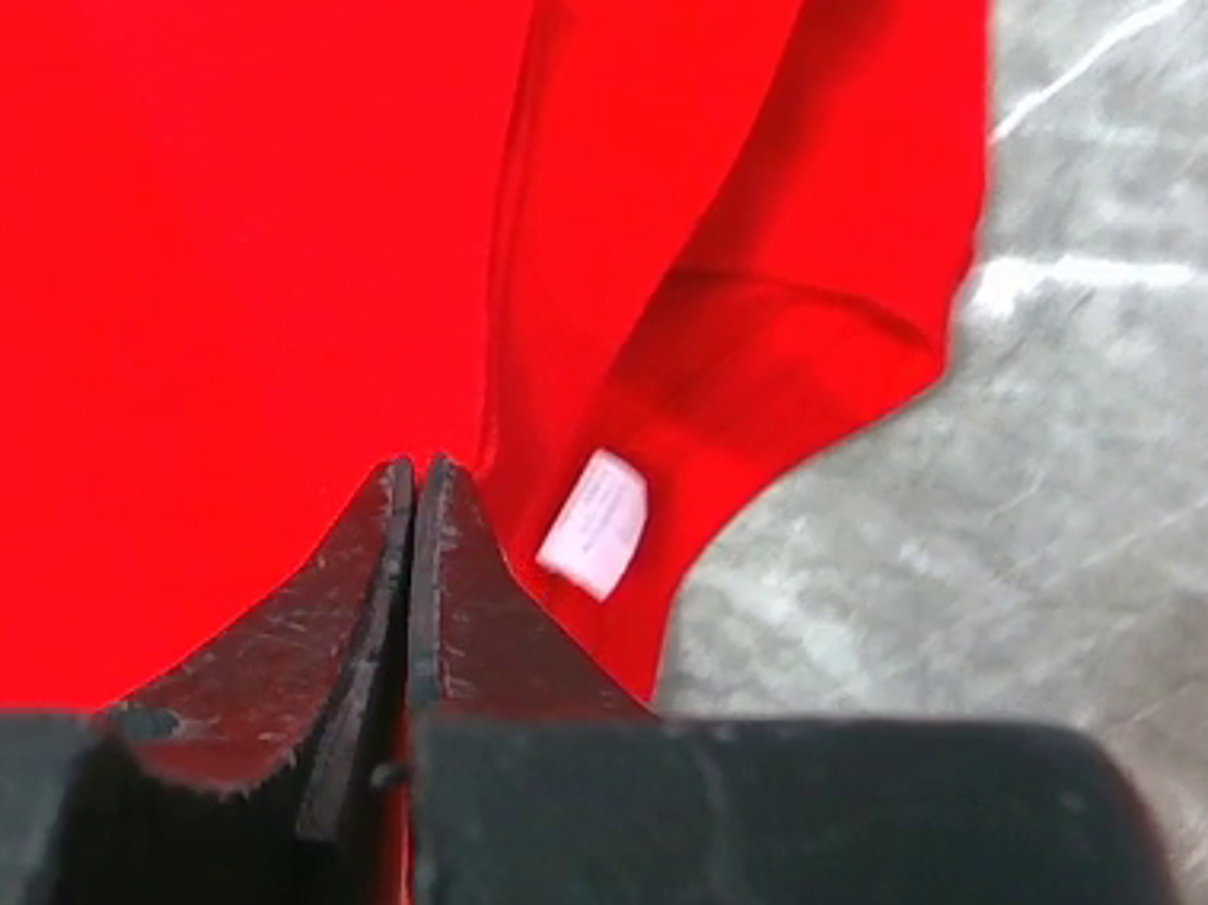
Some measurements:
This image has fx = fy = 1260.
Does a 4 cm opening suffice to grasp the small white neck label across its width? Answer yes or no.
Yes
Whats the length of the small white neck label
(Unit: cm) Tell me briefly.
Roughly 2.7 cm.
i need the depth for the small white neck label
(Unit: cm) Tell me briefly.
Looks like 25.9 cm.
